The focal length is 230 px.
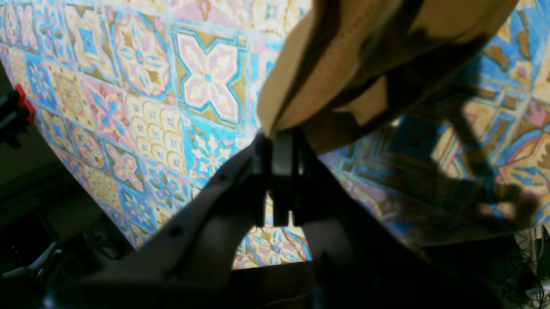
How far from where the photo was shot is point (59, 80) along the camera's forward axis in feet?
1.14

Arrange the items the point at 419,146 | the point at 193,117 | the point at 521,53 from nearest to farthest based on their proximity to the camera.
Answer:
the point at 521,53, the point at 419,146, the point at 193,117

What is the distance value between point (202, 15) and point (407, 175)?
0.21m

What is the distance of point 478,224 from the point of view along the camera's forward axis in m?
0.17

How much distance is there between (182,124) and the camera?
26.5 cm

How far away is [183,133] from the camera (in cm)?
27.0

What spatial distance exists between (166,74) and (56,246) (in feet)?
9.82

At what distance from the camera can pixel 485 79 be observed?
13.0 centimetres

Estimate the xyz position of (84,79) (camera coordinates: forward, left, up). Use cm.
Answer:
(31.5, 26.8, 10.6)

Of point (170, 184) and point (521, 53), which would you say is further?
point (170, 184)

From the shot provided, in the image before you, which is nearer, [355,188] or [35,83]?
[355,188]

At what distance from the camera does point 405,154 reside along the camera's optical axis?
0.17 m

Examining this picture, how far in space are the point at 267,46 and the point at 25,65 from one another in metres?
0.47

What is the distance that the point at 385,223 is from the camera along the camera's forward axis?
0.659 ft

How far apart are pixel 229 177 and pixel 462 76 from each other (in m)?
0.14

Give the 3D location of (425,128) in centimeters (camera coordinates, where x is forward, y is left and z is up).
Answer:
(15.5, -9.7, 1.9)

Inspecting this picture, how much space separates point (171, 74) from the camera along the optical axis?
23.9cm

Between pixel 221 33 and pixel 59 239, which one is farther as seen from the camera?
pixel 59 239

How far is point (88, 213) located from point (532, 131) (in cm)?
285.1

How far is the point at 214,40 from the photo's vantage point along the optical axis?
0.653 ft

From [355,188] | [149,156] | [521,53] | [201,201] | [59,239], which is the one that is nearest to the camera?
[201,201]

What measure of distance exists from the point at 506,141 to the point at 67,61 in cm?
47.9

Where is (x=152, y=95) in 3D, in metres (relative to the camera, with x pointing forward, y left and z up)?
(0.266, 0.145, 0.071)
